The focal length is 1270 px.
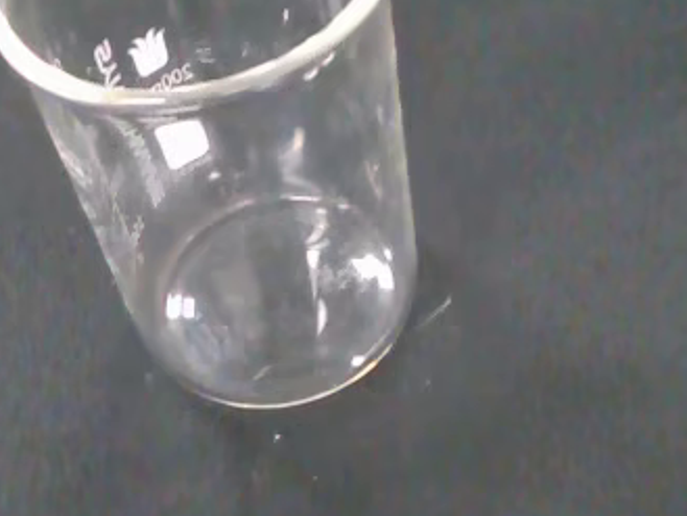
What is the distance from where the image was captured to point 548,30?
33.1 centimetres

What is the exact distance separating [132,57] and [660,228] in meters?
0.124

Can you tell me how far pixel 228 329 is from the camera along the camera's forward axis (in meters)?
0.249

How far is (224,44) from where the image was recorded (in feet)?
0.816

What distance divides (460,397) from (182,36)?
0.093 m

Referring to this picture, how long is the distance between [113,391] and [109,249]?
0.049 meters

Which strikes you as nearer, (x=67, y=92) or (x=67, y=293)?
(x=67, y=92)

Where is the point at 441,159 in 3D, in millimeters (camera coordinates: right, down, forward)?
(23, -23, 308)

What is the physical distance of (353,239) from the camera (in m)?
0.237

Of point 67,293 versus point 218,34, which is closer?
point 218,34

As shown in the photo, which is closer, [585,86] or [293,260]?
[293,260]

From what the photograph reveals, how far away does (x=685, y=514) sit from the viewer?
0.813 feet

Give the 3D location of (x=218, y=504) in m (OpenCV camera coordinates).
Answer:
(-0.026, 0.051, 0.258)

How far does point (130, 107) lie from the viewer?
0.192 m

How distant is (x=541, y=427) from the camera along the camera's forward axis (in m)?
0.262

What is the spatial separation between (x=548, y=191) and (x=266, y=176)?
10.7 cm

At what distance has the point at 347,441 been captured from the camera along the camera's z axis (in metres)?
0.264

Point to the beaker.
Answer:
(214, 141)
